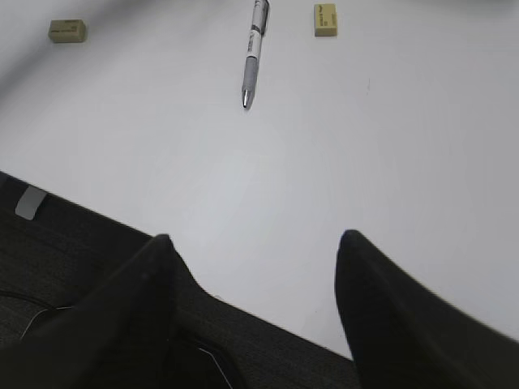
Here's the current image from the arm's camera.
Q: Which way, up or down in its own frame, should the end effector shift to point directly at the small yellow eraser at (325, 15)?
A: Up
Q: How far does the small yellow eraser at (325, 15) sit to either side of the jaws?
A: 0.076 metres right
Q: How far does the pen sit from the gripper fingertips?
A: Roughly 0.303 metres
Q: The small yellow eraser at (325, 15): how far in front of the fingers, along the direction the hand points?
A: Roughly 0.335 metres
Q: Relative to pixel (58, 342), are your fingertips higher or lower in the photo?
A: Higher
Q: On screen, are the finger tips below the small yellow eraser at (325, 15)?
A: Yes
